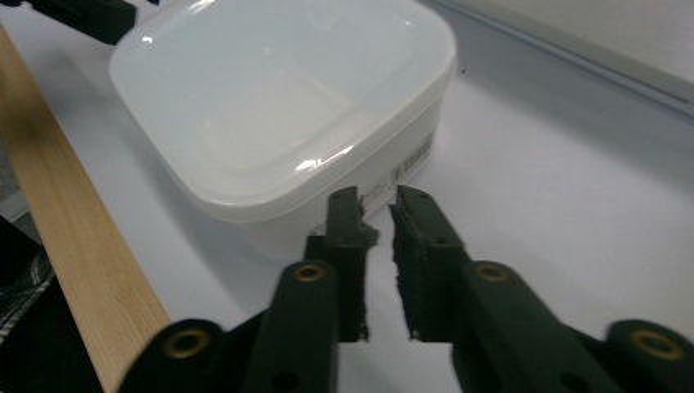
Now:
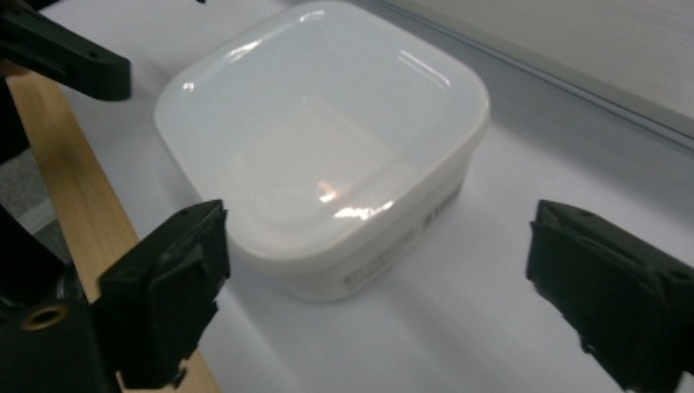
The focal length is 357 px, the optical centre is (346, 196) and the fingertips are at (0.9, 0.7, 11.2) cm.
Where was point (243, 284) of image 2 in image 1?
[208, 239]
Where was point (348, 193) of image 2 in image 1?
[306, 141]
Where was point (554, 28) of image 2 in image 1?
out of view
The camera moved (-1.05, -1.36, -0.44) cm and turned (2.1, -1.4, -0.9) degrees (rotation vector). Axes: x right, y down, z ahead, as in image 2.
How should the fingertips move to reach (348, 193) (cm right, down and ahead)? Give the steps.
Match in image 1: (306, 141)
Lens distortion: small
With the camera's turn undone = (306, 141) rotated by (-2.1, 1.4, 0.9) degrees = (316, 154)
Parallax in y = 154 - 193 = -39 px
Pixels from centre = 154 - 196 = -42 px
Depth = (focal length * move down - pixels from centre * move ahead) / parallax = (357 * (-1.36) - (-42) * (-0.44)) / (-39) = (-485.52 - 18.48) / (-39) = -504 / (-39) = 12.9 cm
Right of the camera = (x - centre x) * depth / focal length = (348 - 346) * 12.9 / 357 = 0.1 cm
Down from the camera = (y - centre y) * depth / focal length = (193 - 196) * 12.9 / 357 = -0.1 cm
Offset = (right, down, depth) - fingertips = (0.1, -0.1, 12.9) - (0.9, 0.7, 11.2) = (-0.8, -0.8, 1.7) cm
Is that point where the fingertips would close? no
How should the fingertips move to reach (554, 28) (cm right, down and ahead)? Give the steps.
Match in image 1: out of view, so can't triangulate
Depth: about 21.7 cm
Right of the camera: about 12.8 cm
Down from the camera: about -10.3 cm
Offset = (right, down, depth) - fingertips = (12.8, -10.3, 21.7) - (0.9, 0.7, 11.2) = (11.9, -11.0, 10.5) cm
Is that point where the fingertips would close? no
